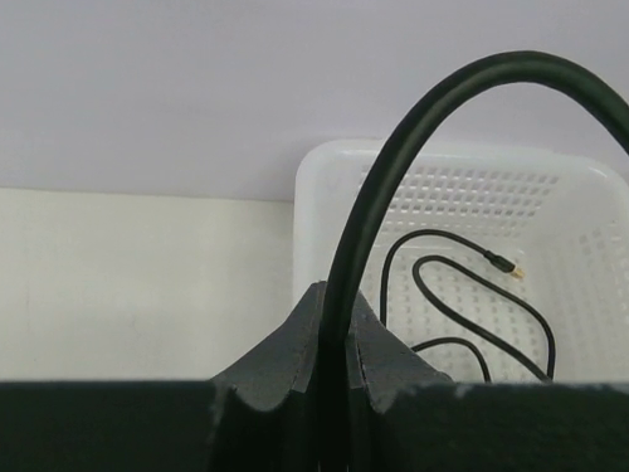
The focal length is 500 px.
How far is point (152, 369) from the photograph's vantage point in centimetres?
37.6

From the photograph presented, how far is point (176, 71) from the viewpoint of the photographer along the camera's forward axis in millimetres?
303

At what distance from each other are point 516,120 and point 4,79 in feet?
1.103

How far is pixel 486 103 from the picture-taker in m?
0.329

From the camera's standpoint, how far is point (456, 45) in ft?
0.933

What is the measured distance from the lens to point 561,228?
0.412 metres

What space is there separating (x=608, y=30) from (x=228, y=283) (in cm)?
31.8

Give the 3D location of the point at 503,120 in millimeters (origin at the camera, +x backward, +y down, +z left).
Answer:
(-345, -82, -135)

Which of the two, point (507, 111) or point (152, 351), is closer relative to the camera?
point (507, 111)

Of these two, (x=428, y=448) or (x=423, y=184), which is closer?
(x=428, y=448)

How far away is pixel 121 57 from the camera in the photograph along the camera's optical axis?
29.3 centimetres

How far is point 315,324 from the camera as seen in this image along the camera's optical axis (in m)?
0.108

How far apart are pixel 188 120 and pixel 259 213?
0.121 meters

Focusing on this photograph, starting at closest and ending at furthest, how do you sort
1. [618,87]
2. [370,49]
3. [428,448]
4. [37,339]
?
1. [428,448]
2. [370,49]
3. [618,87]
4. [37,339]

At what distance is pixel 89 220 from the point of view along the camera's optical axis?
421 mm

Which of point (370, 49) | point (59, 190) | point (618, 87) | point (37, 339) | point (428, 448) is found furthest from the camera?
point (59, 190)

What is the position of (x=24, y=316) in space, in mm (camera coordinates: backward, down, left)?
(-383, 61, 220)

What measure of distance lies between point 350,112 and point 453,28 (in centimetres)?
9.0

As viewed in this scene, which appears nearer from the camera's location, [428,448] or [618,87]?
[428,448]

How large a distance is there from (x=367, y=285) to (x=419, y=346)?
0.216 feet

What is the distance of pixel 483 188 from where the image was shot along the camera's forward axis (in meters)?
0.393

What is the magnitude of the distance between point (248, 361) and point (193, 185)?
1.152ft

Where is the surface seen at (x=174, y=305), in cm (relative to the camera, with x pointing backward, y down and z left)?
(-39.9, 5.5, 11.2)
